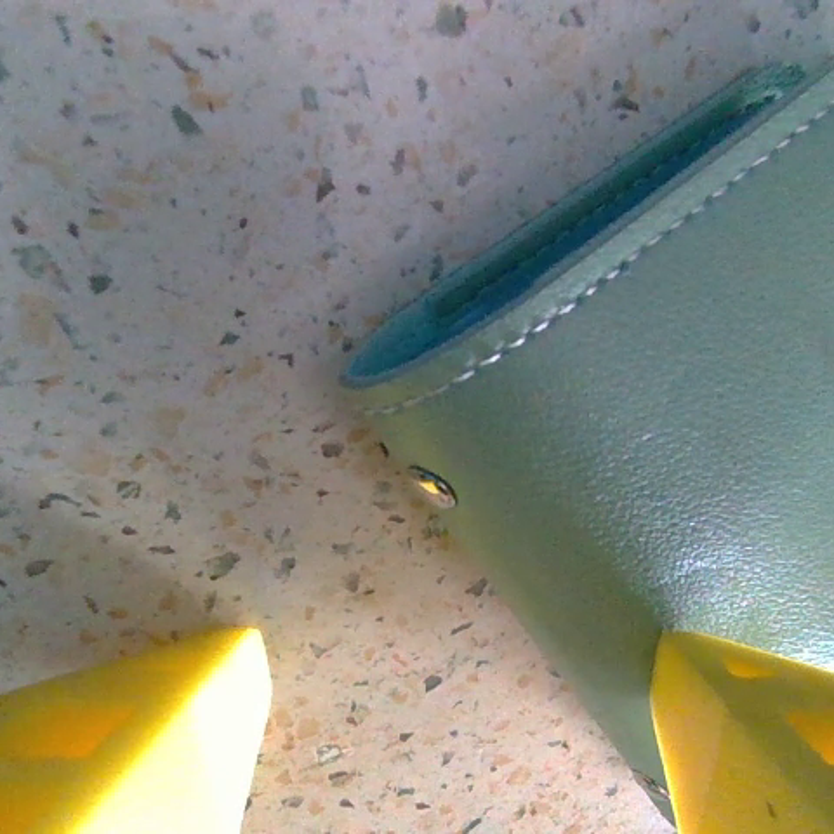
The distance separating the wallet from the fingertips is 4.7 cm.
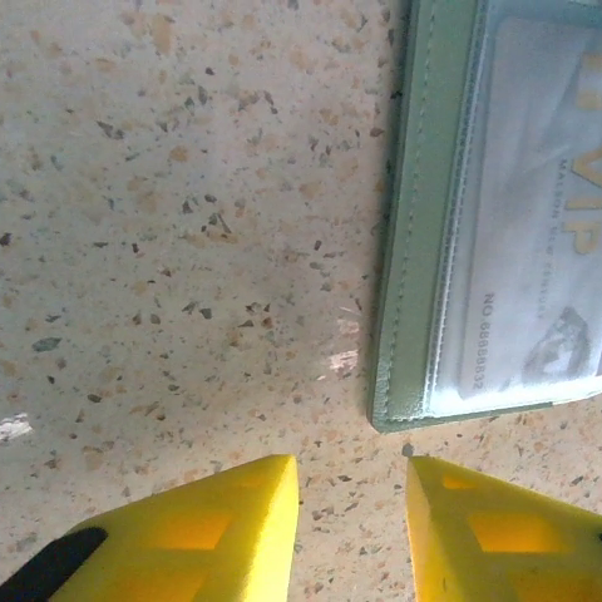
The distance separating the pale white VIP credit card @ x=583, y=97 from the fingertips is 10.0 cm.
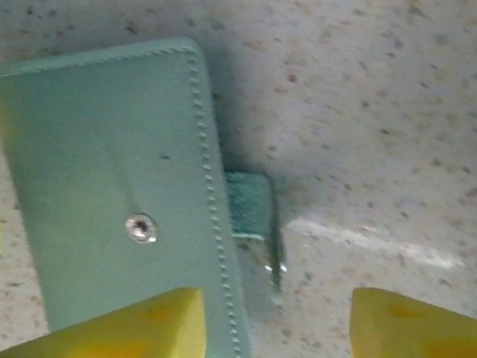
The distance separating the sage-green leather folding wallet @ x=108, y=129 from the fingertips is 7.4 cm.
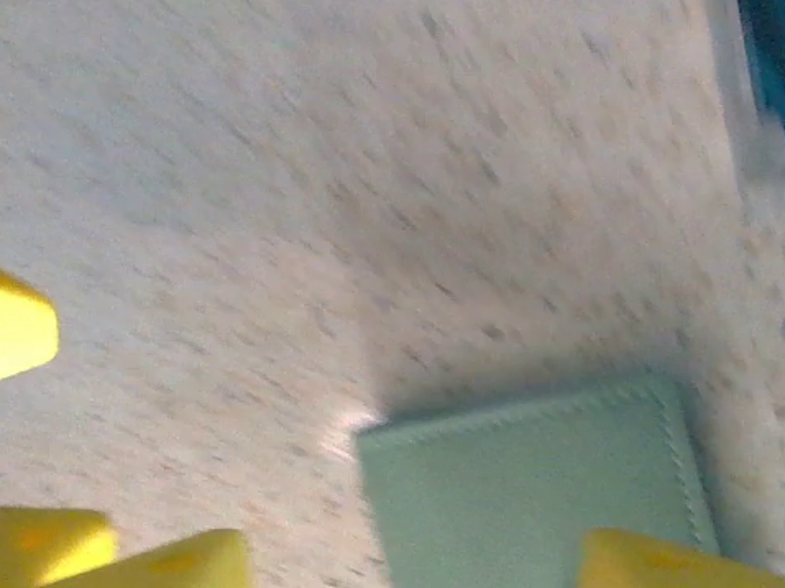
The distance separating the green cover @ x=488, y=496 from the fingertips is 6.8 cm.
